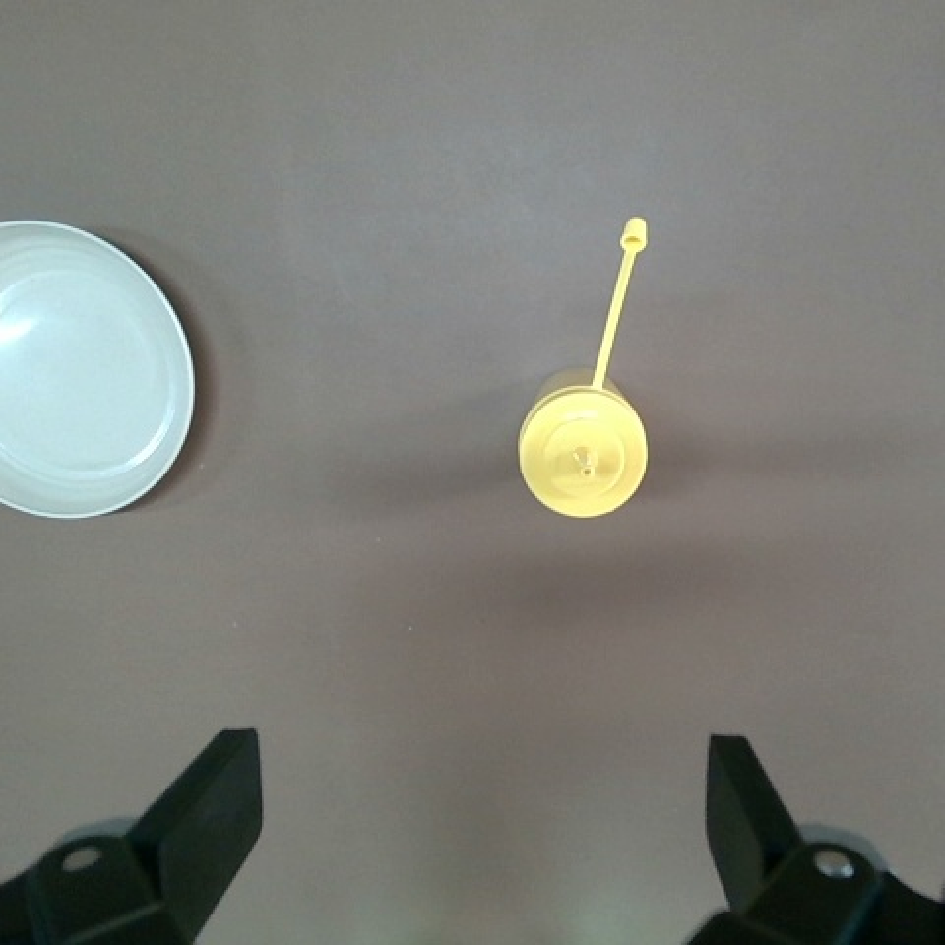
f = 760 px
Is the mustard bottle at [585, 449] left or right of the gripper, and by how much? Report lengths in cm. It comes to 3.4cm right.
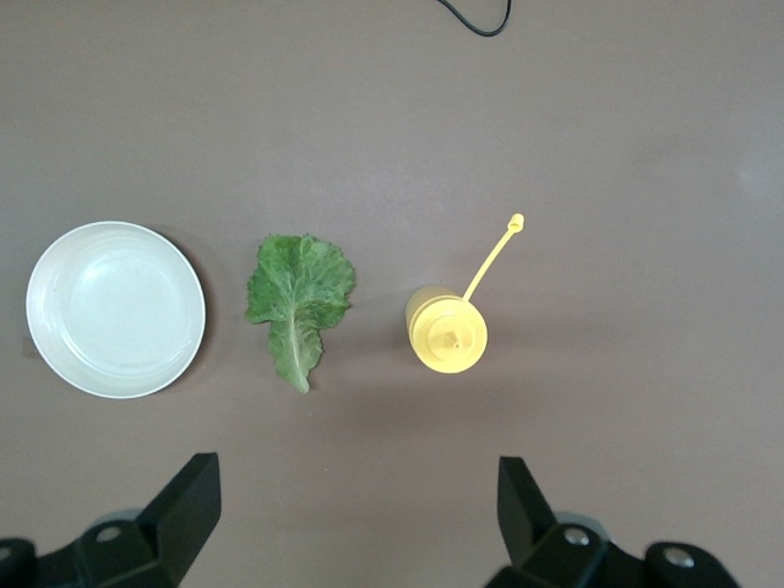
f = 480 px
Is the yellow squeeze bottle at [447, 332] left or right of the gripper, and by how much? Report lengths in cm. It comes to 5.5cm right.
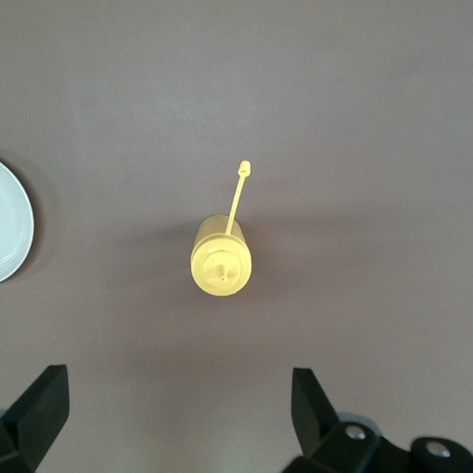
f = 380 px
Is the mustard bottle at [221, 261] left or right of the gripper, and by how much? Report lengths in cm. It comes to 2.5cm right.
